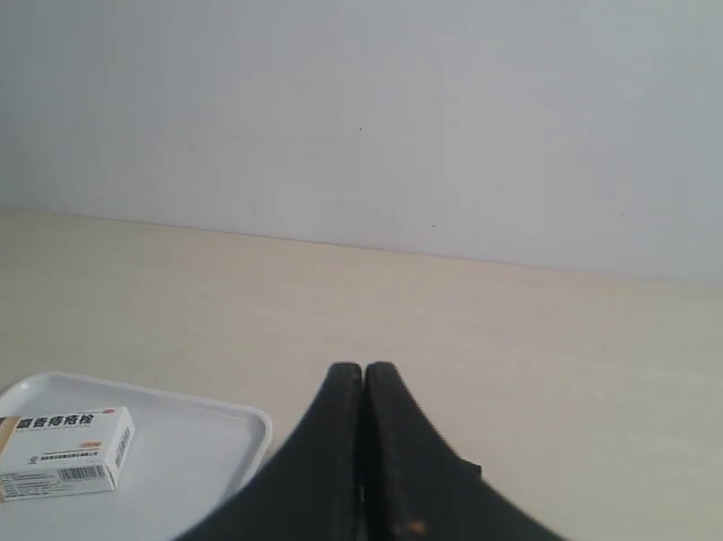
camera to the spot at (682, 321) distance pls
Measure in inches. -> 23.4 in
Say which is more distant from the camera: the spot at (703, 302) or the spot at (691, 95). -> the spot at (703, 302)
Work out how far the spot at (246, 435) is from the camera's viewpoint. Measure in inches. -> 18.7 in
Is the distance from the camera to the spot at (413, 100) smaller than the distance from the camera to the spot at (620, 393)? -> no
Depth to the spot at (464, 240), please. Measure in inches. -> 27.3 in
Any idea how far the spot at (691, 95) is from the spot at (703, 302), in inches? -> 9.0 in
How far is it from the spot at (464, 240) over to the spot at (413, 100), in inches? -> 7.4 in
